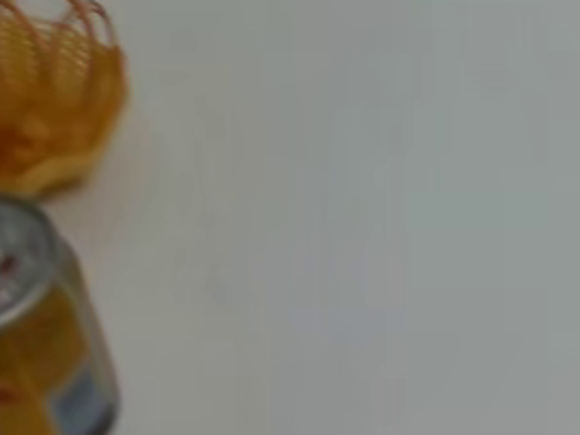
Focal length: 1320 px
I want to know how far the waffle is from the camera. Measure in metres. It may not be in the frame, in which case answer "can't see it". can't see it
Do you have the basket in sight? yes
